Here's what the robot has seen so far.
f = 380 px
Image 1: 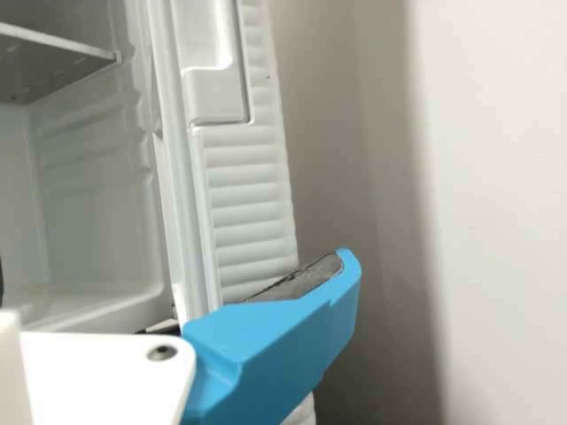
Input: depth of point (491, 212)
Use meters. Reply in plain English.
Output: The photo places point (491, 212) at a depth of 0.153m.
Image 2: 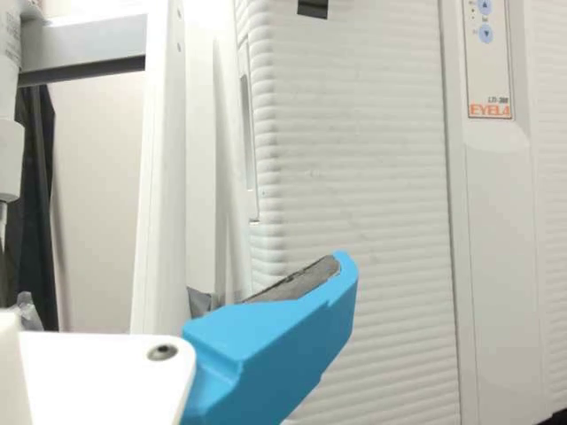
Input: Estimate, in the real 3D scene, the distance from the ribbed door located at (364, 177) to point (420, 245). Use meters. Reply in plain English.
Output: Straight-line distance, the ribbed door located at (364, 177) to point (420, 245): 0.069m.
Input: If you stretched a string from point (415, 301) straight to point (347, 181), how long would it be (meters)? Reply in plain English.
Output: Measured in 3D, the distance from point (415, 301) to point (347, 181) is 0.104m.
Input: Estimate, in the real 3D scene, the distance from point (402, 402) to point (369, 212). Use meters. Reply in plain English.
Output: Between point (402, 402) and point (369, 212), the distance is 0.140m.
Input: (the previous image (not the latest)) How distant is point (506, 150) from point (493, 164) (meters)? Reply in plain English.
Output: Point (493, 164) and point (506, 150) are 0.006m apart.
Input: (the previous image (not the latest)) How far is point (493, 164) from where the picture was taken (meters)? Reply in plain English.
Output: By my estimate, point (493, 164) is 0.150m from the camera.
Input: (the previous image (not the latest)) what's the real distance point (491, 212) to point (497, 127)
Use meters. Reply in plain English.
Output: The actual distance between point (491, 212) and point (497, 127) is close to 0.033m.
